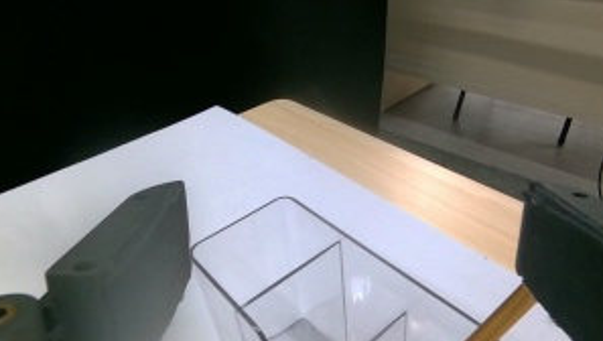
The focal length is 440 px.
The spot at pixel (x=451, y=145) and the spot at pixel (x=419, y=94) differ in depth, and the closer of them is the spot at pixel (x=451, y=145).
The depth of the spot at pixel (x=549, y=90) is 1.3 metres.
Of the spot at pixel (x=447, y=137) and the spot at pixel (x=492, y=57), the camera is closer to the spot at pixel (x=492, y=57).
